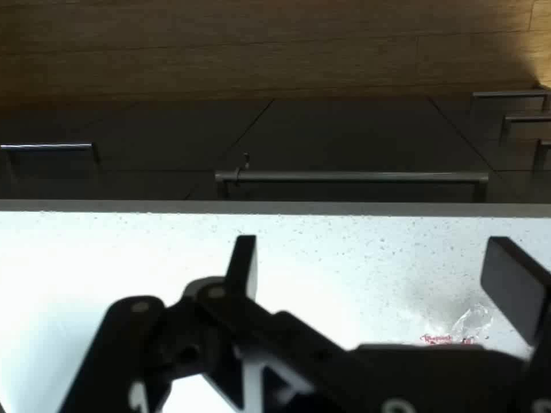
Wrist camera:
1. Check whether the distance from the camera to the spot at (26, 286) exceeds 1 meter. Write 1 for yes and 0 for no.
0
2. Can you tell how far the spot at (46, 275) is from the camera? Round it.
approximately 0.56 meters
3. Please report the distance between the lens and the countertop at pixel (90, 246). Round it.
approximately 0.52 meters
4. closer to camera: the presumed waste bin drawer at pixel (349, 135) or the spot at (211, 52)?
the presumed waste bin drawer at pixel (349, 135)
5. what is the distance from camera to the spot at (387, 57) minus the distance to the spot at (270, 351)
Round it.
approximately 1.12 meters
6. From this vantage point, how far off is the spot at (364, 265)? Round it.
approximately 0.48 meters
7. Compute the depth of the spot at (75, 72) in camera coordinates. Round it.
approximately 1.35 meters
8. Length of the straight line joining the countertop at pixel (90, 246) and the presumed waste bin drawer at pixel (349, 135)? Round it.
approximately 0.49 meters
